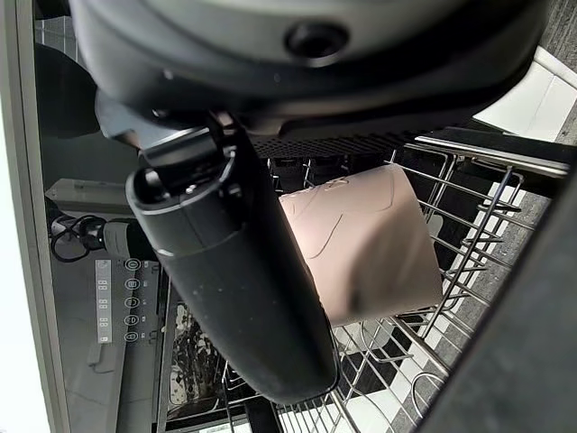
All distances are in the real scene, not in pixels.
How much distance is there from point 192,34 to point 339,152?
0.05 meters

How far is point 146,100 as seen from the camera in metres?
0.05

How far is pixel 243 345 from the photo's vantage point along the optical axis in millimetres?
73

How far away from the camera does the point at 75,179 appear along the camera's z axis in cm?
23.7

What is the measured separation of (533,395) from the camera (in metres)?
0.03

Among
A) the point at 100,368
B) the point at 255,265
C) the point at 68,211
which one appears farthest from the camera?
the point at 100,368

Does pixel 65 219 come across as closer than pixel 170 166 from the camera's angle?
No

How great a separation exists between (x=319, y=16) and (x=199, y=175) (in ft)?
0.12

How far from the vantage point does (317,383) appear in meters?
0.09

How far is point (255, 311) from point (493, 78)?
70 mm

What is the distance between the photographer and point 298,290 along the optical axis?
7.3cm

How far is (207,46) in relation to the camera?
1.68 inches

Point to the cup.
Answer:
[361, 244]

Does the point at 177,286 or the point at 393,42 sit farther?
the point at 177,286

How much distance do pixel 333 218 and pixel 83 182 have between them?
0.24 metres

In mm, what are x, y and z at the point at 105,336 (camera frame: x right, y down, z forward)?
(-206, 126, 308)

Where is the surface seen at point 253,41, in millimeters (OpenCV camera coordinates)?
(-5, -28, 42)

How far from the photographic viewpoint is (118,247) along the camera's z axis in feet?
0.91
